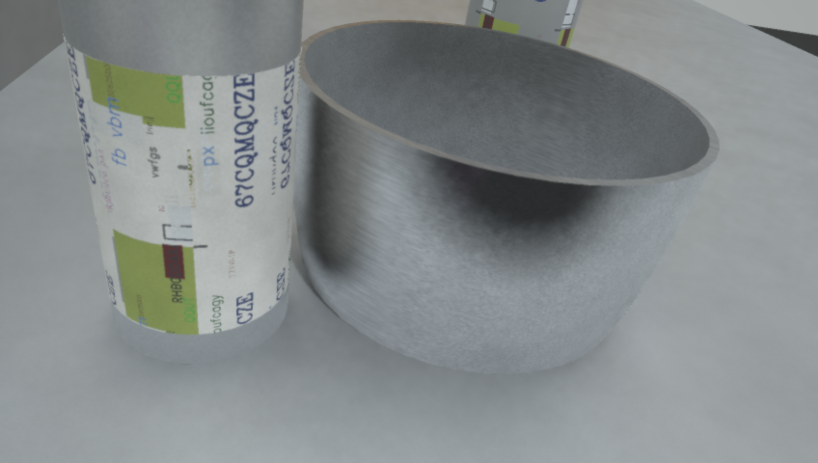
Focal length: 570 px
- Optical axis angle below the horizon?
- 33°
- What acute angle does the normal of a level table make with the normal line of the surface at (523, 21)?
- 90°
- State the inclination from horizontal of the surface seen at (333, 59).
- 89°
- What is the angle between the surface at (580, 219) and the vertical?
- 0°
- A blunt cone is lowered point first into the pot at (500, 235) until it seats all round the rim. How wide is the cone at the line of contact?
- 16.9 cm
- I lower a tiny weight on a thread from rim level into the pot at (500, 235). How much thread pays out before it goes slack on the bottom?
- 8.8 cm
